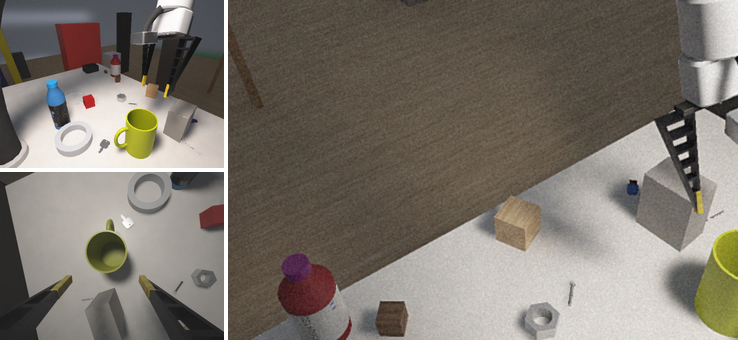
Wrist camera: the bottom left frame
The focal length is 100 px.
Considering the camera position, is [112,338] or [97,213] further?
[97,213]

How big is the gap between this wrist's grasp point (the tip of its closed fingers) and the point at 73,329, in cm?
29.7

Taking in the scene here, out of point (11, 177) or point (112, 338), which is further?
point (11, 177)

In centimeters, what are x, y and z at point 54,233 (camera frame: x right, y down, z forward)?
(-19.0, -7.4, 31.5)

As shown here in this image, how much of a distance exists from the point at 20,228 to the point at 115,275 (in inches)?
14.44

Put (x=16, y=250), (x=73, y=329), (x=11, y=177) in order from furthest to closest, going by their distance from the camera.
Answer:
(x=11, y=177) → (x=16, y=250) → (x=73, y=329)

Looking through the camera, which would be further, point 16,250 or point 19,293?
point 16,250

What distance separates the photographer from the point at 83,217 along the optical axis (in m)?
0.301

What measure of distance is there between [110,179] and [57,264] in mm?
310

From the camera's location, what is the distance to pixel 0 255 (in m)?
0.280

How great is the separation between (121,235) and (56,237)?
8.27 inches

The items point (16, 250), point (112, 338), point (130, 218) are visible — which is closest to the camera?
point (112, 338)

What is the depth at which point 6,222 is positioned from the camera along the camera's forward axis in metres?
0.320

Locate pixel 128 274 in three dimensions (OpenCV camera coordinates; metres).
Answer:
(0.047, 0.053, 0.276)

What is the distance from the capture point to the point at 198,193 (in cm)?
25.3

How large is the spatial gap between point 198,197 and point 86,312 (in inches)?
15.39

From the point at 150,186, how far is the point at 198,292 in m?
0.314

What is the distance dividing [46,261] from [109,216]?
0.251 meters

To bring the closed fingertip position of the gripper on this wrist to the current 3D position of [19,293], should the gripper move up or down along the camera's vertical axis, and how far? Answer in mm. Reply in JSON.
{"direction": "down", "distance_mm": 90}

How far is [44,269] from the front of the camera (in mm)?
317

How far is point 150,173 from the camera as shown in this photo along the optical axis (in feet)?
0.819

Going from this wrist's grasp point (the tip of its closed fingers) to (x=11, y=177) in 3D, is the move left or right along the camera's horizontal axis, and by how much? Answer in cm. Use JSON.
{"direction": "left", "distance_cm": 143.8}

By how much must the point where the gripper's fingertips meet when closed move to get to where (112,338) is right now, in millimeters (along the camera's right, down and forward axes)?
(7, 130, 71)

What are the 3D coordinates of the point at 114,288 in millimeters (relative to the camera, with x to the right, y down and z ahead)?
(9, 94, 281)

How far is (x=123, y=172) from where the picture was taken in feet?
0.933

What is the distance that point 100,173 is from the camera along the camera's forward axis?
0.295m

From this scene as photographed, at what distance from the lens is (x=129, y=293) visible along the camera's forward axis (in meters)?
0.274
